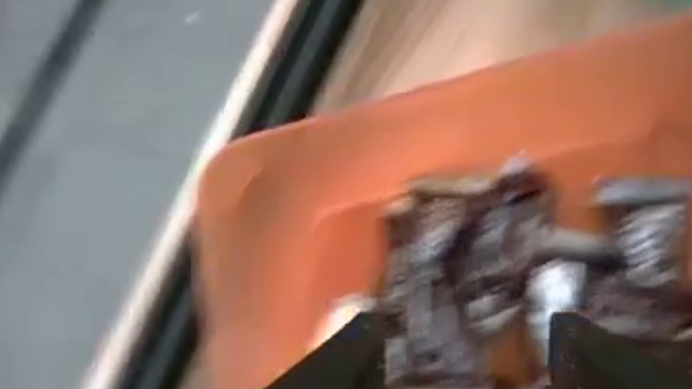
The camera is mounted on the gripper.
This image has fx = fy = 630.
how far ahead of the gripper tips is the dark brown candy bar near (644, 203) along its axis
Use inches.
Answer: 4.4 in
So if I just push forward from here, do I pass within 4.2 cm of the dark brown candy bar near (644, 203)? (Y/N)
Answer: N
